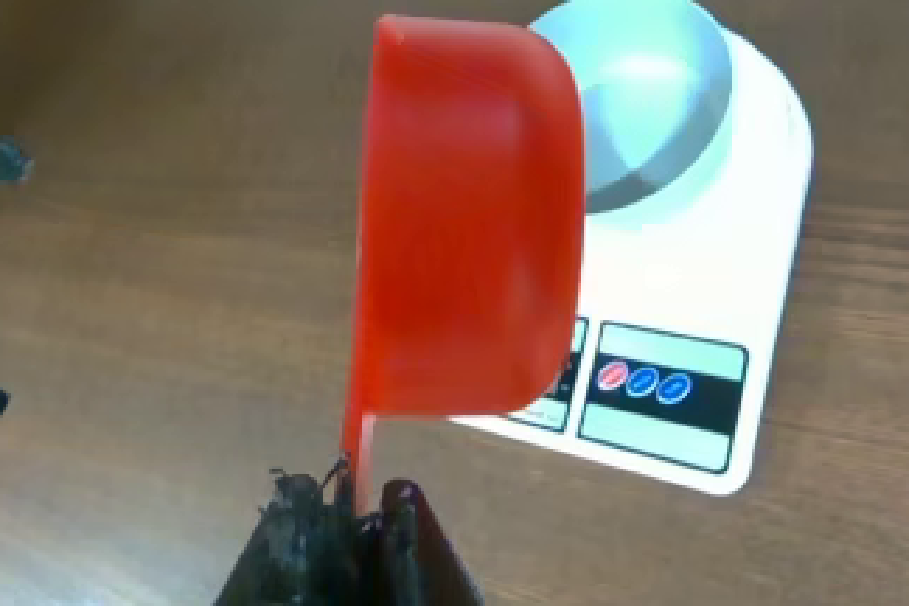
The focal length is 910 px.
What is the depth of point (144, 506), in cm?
55.7
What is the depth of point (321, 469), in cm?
50.2
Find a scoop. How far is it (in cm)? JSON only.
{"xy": [475, 138], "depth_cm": 9.8}
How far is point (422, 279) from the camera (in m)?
0.10
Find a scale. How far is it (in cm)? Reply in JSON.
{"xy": [649, 405], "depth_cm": 40.5}
